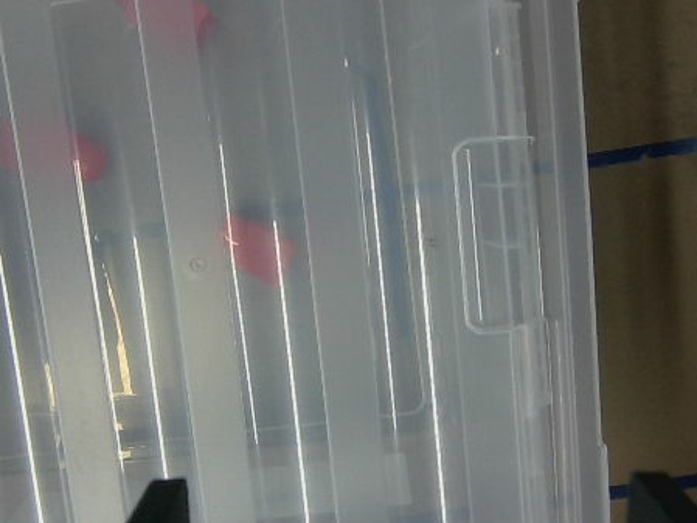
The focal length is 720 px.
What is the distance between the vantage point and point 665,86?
0.469 meters

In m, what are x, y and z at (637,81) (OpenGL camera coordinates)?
(0.192, 0.120, -0.469)

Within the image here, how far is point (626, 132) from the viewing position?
0.475m

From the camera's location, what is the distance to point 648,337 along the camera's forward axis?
0.499m

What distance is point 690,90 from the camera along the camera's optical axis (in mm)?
470

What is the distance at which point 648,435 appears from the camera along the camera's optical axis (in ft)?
1.679

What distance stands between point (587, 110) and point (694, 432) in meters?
0.240

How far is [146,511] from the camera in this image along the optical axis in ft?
0.436

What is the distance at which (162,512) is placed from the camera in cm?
13.2

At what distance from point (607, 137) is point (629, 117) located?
19mm

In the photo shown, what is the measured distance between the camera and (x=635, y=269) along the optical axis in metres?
0.491

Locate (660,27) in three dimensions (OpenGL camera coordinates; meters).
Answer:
(0.205, 0.154, -0.463)

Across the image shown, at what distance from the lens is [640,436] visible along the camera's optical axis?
512 mm

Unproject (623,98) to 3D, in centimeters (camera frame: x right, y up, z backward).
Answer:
(18.3, 10.9, -47.1)

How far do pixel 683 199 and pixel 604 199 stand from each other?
54 mm
